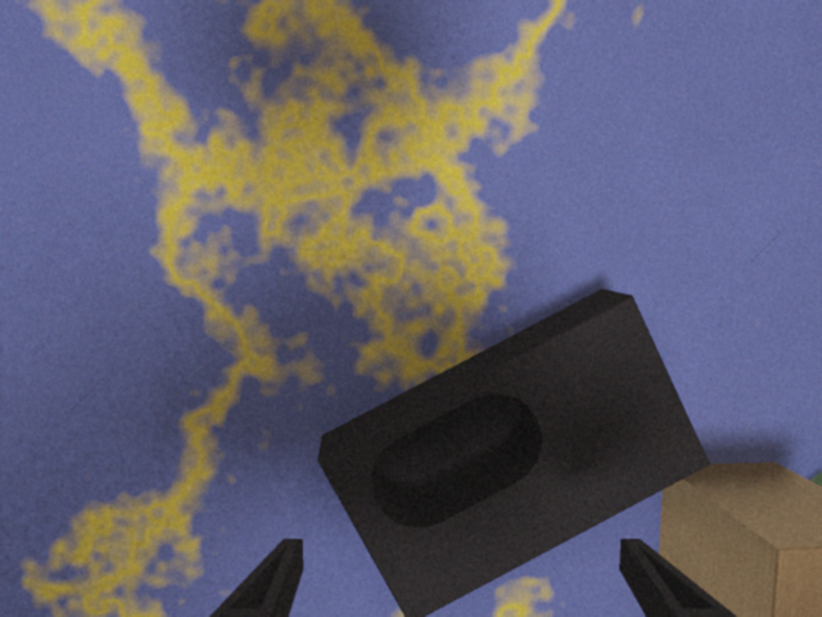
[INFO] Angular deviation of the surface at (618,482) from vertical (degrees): 90
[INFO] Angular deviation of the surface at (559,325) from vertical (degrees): 1
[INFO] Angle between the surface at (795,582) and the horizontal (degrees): 0
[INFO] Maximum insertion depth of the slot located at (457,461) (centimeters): 2.3
